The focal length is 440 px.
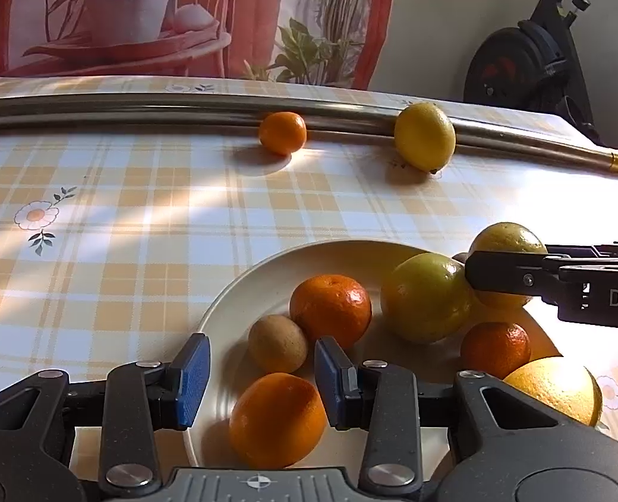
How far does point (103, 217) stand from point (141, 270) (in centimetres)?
5.5

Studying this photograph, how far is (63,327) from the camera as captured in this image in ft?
0.647

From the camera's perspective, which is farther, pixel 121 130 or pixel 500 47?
pixel 500 47

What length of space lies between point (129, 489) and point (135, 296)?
18.0 cm

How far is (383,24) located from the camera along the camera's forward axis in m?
1.018

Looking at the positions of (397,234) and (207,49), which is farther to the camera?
(207,49)

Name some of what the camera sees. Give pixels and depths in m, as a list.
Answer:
- cream plate [244,289]: 0.209 m
- metal pole [89,116]: 0.335 m
- orange [276,419]: 0.151 m
- small tangerine [283,131]: 0.343 m
- kiwi [276,342]: 0.187 m
- lemon [425,135]: 0.359 m

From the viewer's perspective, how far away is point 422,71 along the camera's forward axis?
57.89 inches

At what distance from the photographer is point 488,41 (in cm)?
130.8

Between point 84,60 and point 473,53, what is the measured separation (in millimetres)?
1375

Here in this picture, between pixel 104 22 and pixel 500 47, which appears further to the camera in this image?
pixel 500 47

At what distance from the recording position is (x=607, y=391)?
230mm

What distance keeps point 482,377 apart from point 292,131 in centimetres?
28.2

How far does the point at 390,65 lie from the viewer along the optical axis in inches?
56.46

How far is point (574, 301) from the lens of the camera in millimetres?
141

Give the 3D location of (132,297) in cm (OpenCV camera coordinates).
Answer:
(-9.3, 2.5, 22.2)

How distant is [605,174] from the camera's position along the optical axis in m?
0.500

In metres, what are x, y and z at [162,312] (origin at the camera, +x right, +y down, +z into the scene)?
(-0.075, 0.032, 0.220)
